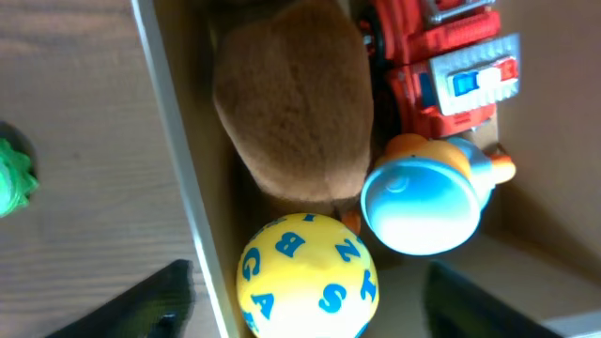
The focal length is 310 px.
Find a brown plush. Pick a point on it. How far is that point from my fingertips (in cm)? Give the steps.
Where the fingertips would meet: pixel (300, 277), depth: about 9.5 cm
Brown plush: pixel (295, 104), depth: about 12.1 cm
Ahead = object depth - fingertip depth = 12.1 - 9.5 = 2.6 cm
Right of the fingertips: about -0.2 cm
Down from the fingertips: about -5.9 cm
Straight-line distance = sqrt(ahead^2 + right^2 + down^2) = sqrt(2.6^2 + (-0.2)^2 + (-5.9)^2) = 6.5 cm
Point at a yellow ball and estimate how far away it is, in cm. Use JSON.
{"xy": [307, 277], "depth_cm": 11.7}
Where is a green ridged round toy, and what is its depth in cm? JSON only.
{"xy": [17, 182], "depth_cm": 18.9}
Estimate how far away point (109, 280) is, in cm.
22.1
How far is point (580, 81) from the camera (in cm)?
14.3
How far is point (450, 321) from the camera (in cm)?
8.0
